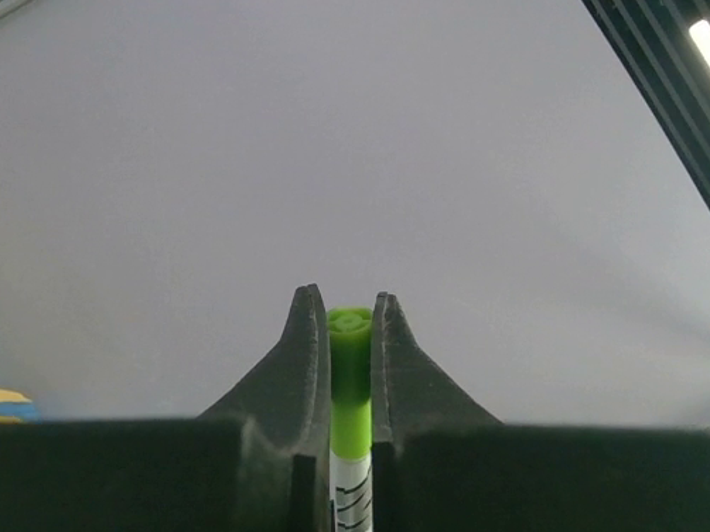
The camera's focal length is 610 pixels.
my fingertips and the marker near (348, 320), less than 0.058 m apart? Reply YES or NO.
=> YES
